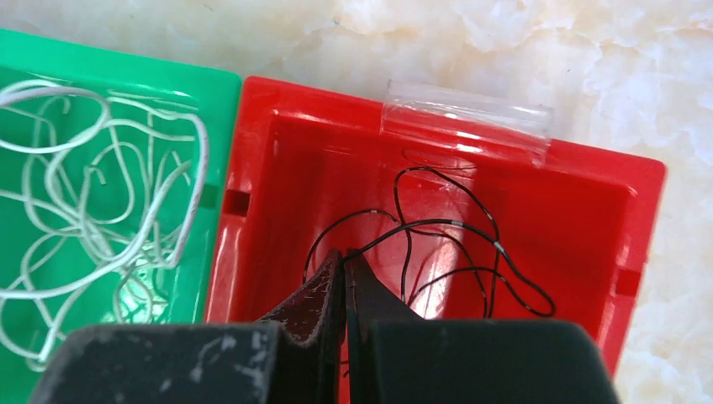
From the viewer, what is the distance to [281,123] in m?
0.10

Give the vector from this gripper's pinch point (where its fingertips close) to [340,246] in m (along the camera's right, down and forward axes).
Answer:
(-0.004, 0.000, 0.028)

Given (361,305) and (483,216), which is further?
(483,216)

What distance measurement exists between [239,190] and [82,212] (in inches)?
4.21

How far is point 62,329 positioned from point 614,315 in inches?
8.93

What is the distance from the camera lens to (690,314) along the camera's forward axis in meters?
0.18

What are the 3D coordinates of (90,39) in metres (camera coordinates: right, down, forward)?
(-0.130, -0.080, 0.175)

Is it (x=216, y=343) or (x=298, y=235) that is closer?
(x=216, y=343)

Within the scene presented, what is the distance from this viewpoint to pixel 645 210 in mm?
100

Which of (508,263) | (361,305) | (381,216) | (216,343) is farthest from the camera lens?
(381,216)

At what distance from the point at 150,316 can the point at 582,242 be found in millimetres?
186

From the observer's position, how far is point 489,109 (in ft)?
0.33

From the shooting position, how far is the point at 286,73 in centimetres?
17.5

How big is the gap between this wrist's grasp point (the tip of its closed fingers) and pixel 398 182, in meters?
0.05

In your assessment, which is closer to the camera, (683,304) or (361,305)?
(361,305)

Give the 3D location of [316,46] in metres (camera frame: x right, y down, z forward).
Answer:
(-0.019, -0.076, 0.174)

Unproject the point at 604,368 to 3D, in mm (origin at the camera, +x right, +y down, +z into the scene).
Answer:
(22, 14, 32)

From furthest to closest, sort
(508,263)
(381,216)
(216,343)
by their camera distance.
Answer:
(381,216) > (508,263) > (216,343)

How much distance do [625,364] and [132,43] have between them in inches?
11.54

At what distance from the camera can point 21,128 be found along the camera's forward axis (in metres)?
0.16

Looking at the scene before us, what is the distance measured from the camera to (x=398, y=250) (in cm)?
17.7

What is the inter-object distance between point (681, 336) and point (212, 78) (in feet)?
0.79

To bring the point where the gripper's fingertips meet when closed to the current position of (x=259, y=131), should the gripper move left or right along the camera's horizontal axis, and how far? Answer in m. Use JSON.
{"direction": "left", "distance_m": 0.022}

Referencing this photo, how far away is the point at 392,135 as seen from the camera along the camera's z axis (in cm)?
9.9

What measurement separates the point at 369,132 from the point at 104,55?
0.08 metres

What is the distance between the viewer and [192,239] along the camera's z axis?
0.10 meters

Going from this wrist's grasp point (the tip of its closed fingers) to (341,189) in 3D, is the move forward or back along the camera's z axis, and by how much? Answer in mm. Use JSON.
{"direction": "forward", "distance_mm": 26}
